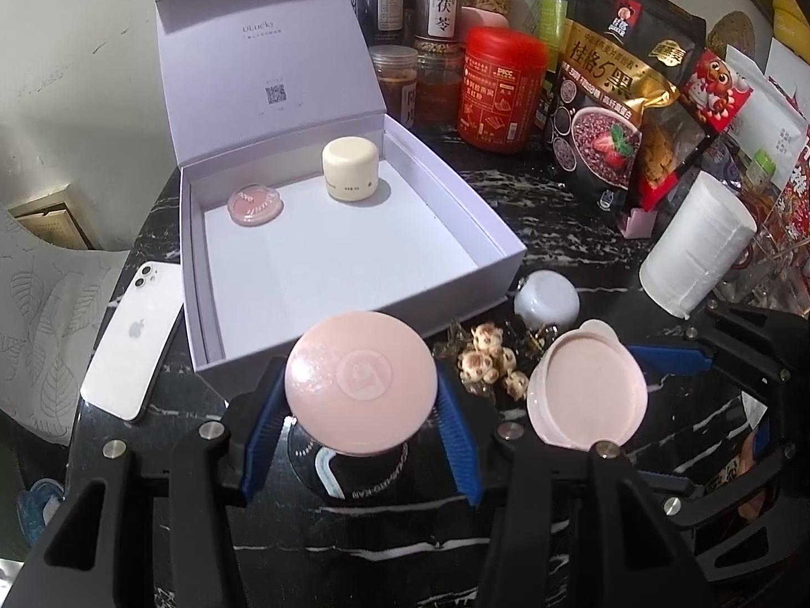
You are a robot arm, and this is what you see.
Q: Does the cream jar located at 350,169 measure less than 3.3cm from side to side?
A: No
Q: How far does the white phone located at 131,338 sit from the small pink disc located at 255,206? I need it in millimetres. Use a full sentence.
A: The segment joining the small pink disc located at 255,206 and the white phone located at 131,338 has a length of 169mm.
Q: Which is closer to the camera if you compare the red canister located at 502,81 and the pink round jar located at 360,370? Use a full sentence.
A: Between the pink round jar located at 360,370 and the red canister located at 502,81, the nearer to the camera turns out to be the pink round jar.
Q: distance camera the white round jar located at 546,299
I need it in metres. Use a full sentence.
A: The depth of the white round jar located at 546,299 is 0.217m.
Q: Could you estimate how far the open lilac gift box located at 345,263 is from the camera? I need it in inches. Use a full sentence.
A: The camera sees the open lilac gift box located at 345,263 at a depth of 11.1in.
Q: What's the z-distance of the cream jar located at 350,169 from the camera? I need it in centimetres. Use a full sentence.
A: The camera is separated from the cream jar located at 350,169 by 30.1cm.
